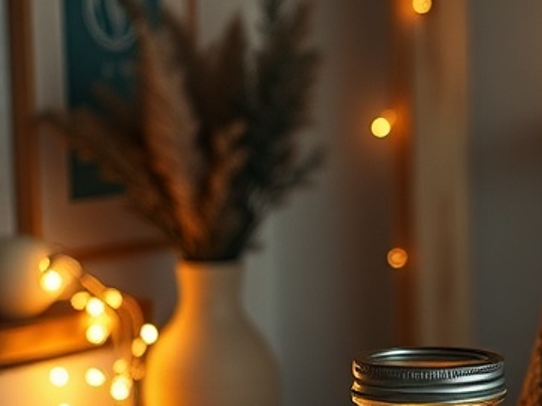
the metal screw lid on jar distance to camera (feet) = 5
